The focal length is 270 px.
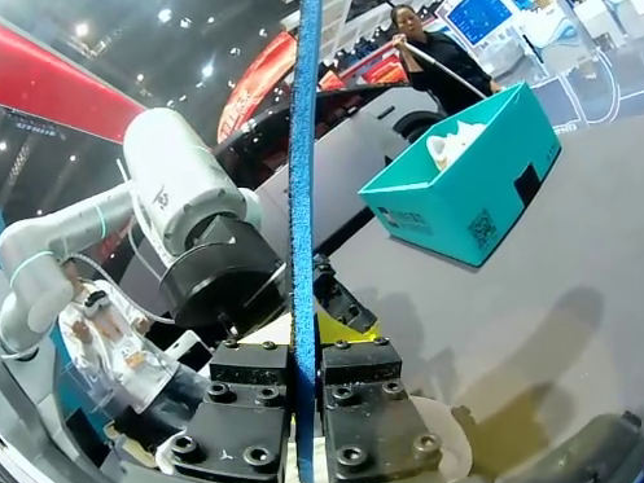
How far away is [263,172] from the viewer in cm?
258.5

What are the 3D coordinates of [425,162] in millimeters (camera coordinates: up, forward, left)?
(205, 675, -280)

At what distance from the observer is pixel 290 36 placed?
216.50 inches

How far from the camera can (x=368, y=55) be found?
6242mm

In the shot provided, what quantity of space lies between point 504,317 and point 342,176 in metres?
2.409

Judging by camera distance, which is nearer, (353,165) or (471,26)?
(353,165)

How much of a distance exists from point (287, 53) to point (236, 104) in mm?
1823

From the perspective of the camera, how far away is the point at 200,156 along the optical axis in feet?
0.814

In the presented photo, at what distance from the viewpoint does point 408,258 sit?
1.727 feet

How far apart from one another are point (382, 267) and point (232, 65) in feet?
22.857

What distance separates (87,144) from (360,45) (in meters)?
7.484

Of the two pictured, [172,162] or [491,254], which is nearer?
[172,162]

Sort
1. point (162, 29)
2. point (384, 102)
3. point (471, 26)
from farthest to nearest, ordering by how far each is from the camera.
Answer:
1. point (471, 26)
2. point (162, 29)
3. point (384, 102)

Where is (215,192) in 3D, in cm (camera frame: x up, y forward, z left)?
(4.3, 22.9, 9.5)

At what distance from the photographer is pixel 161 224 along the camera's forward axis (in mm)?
219

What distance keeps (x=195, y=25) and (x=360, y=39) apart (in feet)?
15.051

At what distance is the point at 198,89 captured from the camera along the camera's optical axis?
5504 mm

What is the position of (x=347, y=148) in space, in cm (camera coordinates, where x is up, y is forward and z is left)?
(88.3, 250.5, -25.6)

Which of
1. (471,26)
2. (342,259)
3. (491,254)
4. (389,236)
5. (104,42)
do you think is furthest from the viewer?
(471,26)

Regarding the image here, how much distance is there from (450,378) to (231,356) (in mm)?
246

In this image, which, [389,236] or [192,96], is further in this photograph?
[192,96]

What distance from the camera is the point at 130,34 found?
10.373 ft

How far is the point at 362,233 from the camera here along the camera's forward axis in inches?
35.22
